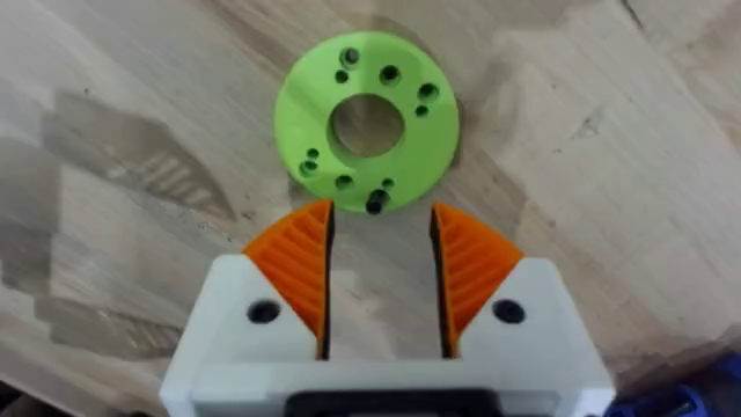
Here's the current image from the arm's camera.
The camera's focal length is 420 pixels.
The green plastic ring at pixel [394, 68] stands 2.1 centimeters high.
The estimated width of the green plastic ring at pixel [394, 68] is 8.7 centimeters.
